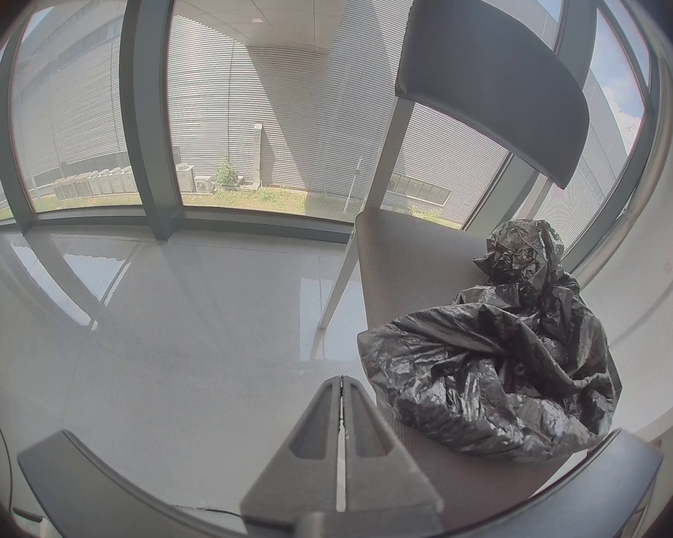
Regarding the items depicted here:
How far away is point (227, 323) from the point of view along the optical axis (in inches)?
21.42

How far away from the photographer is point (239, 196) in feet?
2.520

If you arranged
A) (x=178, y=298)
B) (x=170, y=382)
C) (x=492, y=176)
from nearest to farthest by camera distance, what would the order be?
(x=170, y=382) < (x=178, y=298) < (x=492, y=176)

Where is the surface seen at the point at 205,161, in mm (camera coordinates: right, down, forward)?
(-506, -422, 644)

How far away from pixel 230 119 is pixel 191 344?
74.8 cm

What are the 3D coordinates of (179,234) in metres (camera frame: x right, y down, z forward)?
(-0.687, -0.156, 0.737)

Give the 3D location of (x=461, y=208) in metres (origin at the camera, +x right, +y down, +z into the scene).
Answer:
(0.620, -0.301, 0.884)

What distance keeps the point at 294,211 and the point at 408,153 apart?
52.6cm

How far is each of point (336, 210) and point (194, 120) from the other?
2.240 feet

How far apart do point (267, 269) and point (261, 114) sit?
1.828 feet

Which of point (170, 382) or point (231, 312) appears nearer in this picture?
point (170, 382)

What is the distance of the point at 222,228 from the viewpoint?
31.04 inches

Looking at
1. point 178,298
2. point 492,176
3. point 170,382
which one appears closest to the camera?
point 170,382

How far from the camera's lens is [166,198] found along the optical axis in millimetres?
637

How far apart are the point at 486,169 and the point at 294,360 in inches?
43.52

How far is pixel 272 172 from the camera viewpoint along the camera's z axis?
2.392 feet

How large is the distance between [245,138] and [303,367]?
792mm

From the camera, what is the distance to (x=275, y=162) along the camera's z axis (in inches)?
27.66

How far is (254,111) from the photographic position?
0.558m

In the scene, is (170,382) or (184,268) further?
(184,268)

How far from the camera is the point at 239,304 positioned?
1.964 feet

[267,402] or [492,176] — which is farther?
[492,176]

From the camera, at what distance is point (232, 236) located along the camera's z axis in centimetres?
79.8
